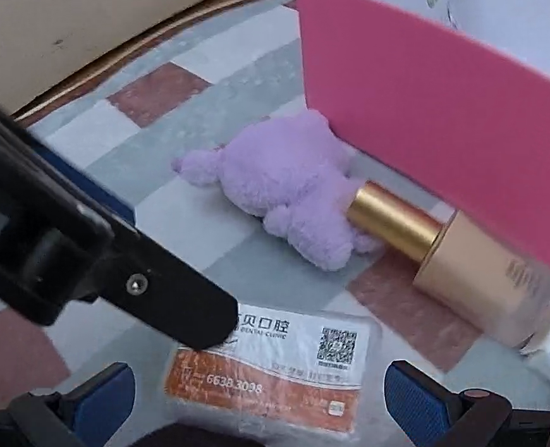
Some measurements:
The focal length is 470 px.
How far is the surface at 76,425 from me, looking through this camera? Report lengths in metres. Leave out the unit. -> 0.09
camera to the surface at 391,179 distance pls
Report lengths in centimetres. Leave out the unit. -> 28
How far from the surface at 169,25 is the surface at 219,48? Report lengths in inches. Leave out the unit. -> 4
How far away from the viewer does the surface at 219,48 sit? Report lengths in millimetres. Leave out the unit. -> 383
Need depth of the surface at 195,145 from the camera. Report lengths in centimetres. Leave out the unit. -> 31
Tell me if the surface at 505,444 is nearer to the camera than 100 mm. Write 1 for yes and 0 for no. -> 1
